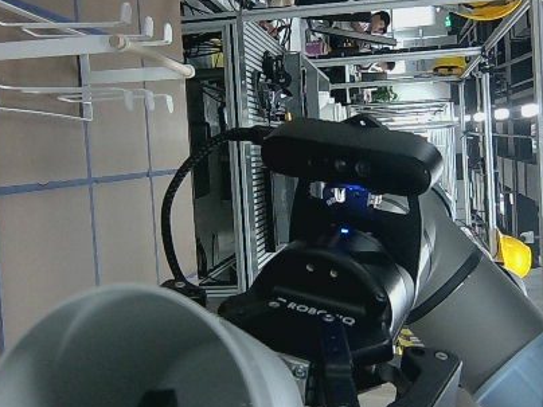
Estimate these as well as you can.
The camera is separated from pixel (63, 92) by 35.5 inches.
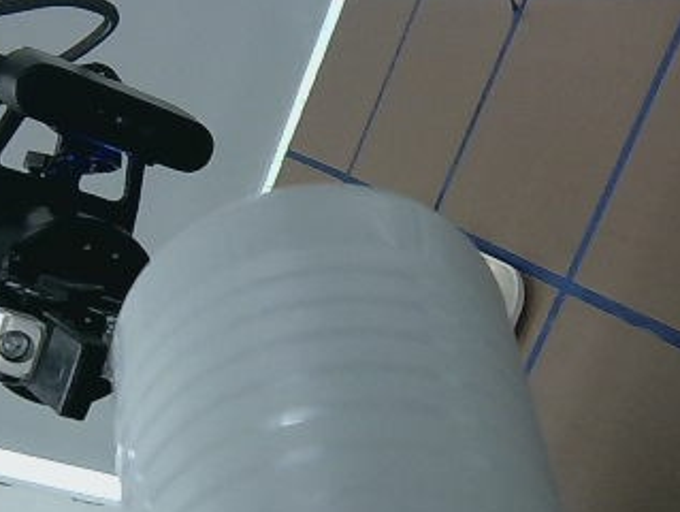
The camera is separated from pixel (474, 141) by 38.7 inches.
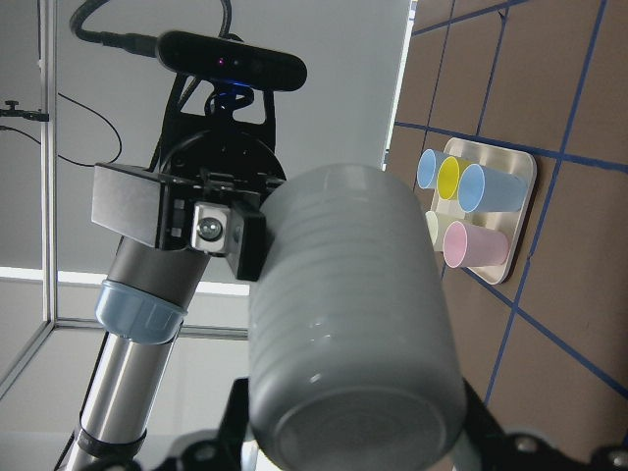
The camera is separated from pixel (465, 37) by 37.4 inches.
